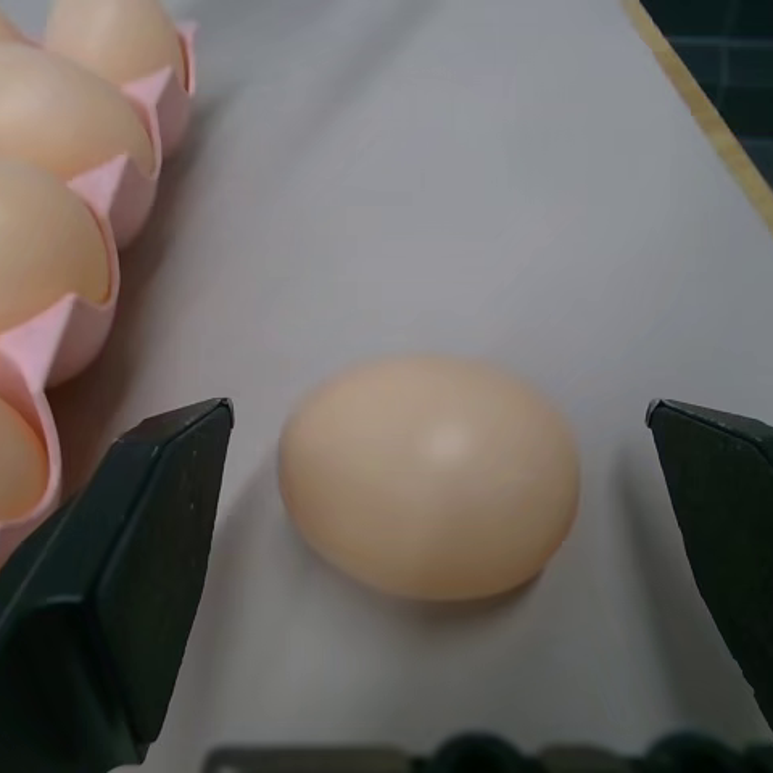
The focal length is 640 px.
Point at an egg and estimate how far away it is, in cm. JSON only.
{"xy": [430, 479], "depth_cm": 8.1}
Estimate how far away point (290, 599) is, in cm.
10.5
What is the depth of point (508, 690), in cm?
9.3
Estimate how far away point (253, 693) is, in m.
0.10
